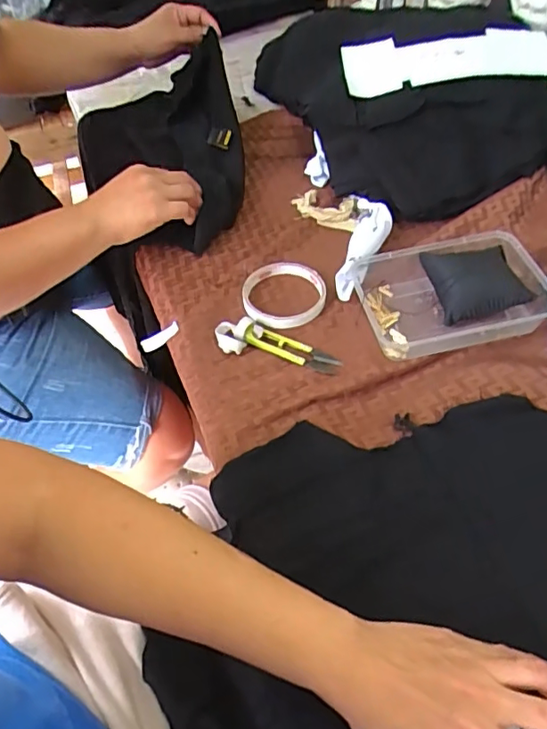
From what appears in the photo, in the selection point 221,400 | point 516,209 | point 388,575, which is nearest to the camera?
point 388,575

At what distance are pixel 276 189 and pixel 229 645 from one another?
20.94 inches

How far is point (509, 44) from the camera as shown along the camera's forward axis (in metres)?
0.652

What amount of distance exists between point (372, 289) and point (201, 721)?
0.423 meters

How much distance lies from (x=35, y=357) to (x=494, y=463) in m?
0.544

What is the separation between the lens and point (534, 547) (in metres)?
0.409

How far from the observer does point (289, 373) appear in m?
0.502

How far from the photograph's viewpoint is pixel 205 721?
441 mm

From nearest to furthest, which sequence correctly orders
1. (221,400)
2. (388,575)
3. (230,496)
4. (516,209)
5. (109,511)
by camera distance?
(109,511) → (388,575) → (230,496) → (221,400) → (516,209)

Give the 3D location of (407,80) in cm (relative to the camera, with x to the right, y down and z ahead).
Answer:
(15.4, -32.7, 62.2)

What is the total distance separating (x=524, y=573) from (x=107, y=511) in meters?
0.301

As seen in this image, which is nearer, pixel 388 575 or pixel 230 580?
pixel 230 580

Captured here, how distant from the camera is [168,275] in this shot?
0.587 m

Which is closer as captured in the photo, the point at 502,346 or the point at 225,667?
the point at 225,667

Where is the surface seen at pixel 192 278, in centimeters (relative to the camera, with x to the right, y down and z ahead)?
(-8.8, -9.3, 58.7)

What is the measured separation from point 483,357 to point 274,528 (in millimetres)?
261

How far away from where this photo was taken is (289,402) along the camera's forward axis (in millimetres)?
479

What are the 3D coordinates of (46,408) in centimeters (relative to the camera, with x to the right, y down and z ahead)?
(-28.5, 5.5, 67.9)

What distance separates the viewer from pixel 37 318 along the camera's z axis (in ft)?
2.340

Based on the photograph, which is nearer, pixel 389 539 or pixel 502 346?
pixel 389 539

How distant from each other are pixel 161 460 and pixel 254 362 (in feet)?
1.003

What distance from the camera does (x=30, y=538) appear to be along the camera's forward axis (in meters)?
0.308

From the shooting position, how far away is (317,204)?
0.655 m
